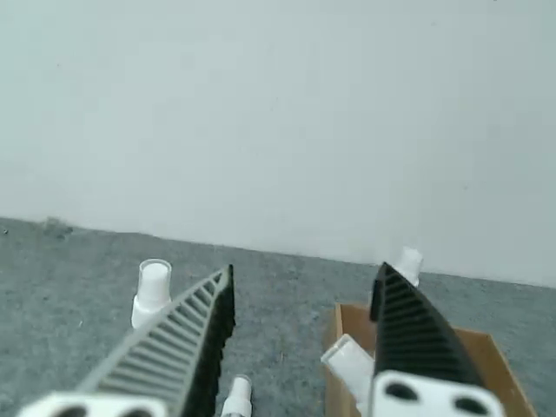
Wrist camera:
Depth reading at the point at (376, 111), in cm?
44.9 centimeters
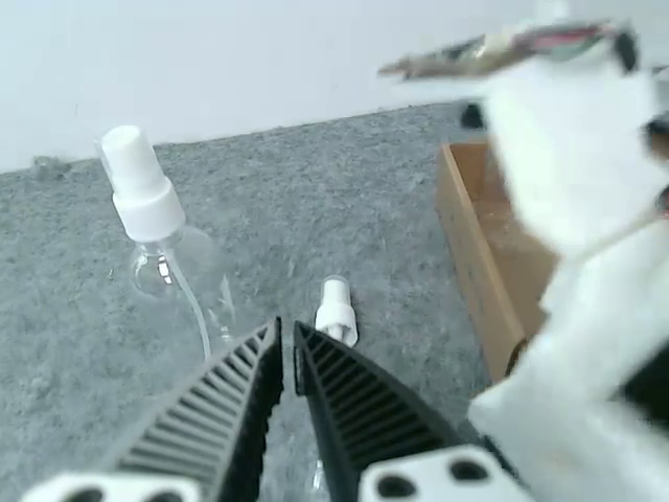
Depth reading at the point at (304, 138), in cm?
55.5 centimeters
